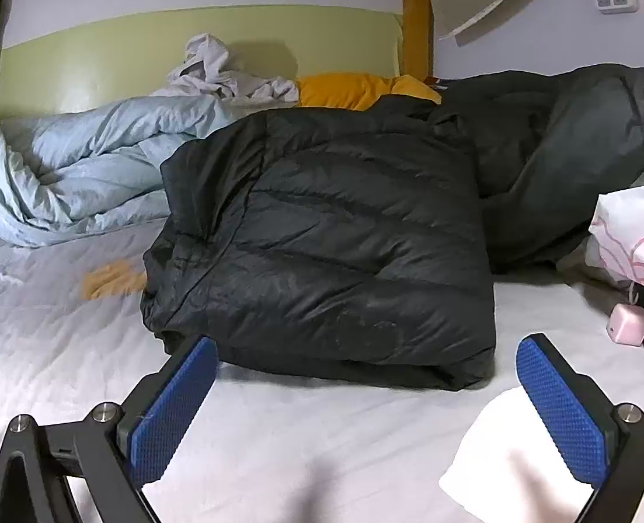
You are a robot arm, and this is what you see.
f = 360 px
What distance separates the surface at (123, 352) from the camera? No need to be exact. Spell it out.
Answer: Twelve inches.
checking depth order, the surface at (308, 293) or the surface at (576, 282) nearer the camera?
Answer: The surface at (308, 293).
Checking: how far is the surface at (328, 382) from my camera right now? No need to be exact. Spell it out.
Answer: Ten inches.
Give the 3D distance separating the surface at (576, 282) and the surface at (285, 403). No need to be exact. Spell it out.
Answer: Fourteen inches.
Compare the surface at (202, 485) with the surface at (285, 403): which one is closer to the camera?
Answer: The surface at (202, 485).
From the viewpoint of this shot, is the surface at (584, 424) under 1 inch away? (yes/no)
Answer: No.
